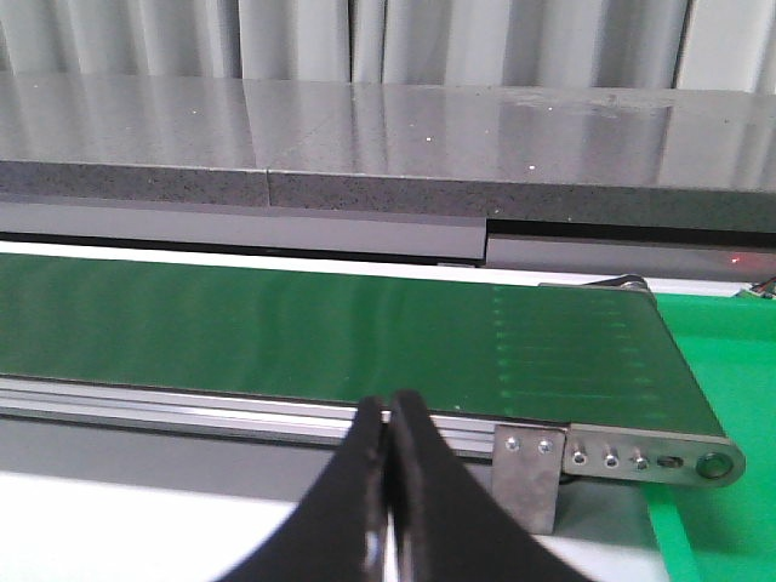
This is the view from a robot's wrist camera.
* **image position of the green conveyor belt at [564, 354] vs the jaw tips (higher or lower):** higher
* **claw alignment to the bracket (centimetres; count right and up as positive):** (+6.7, -11.6)
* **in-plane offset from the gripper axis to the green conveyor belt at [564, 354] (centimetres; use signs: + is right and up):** (+10.1, -9.5)
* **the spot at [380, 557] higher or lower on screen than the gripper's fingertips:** lower
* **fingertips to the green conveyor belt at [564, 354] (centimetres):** 25.7
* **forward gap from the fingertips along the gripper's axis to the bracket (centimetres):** 15.3
